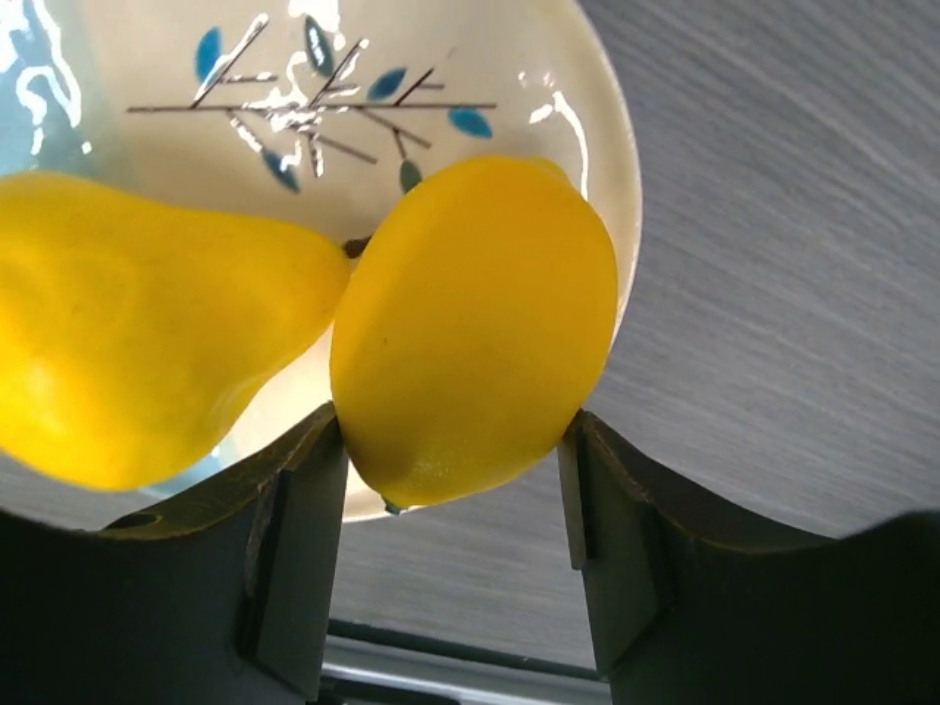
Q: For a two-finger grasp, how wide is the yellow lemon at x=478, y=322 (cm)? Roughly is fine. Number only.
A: 6
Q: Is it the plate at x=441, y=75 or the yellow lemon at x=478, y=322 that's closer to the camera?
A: yellow lemon
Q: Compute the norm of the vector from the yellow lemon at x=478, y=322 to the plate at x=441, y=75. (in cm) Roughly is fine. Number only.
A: 7
